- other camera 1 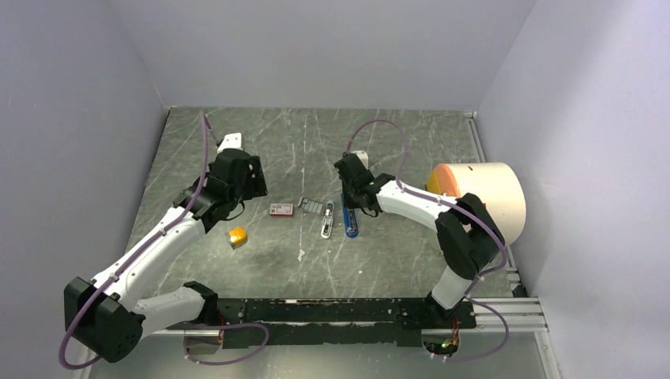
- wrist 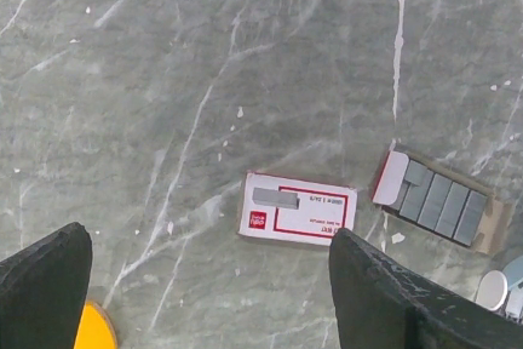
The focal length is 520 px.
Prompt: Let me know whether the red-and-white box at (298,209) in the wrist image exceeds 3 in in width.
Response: No.

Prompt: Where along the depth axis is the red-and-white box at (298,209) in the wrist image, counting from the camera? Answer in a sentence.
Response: The red-and-white box at (298,209) in the wrist image sits 12.3 in from the camera.

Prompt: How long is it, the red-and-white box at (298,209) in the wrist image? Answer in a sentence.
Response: The actual length of the red-and-white box at (298,209) in the wrist image is close to 2.7 in.

